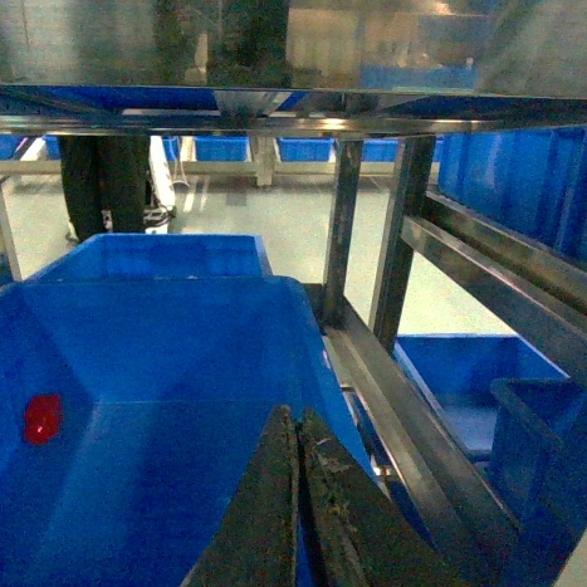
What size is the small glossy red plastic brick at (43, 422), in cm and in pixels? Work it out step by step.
Actual size ≈ 5.4 cm
Edge pixels: (43, 395), (43, 444)
Size in the image = 444 - 395 = 49 px
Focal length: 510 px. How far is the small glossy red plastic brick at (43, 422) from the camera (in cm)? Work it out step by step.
Depth = focal length * actual size / size in the image = 510 * 5.4 / 49 = 56.2 cm
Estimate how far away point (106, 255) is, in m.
1.015
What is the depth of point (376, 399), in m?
0.745
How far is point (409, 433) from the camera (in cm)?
64.8
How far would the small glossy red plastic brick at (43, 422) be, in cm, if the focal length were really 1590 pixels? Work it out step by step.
Depth = focal length * actual size / size in the image = 1590 * 5.4 / 49 = 175.2 cm
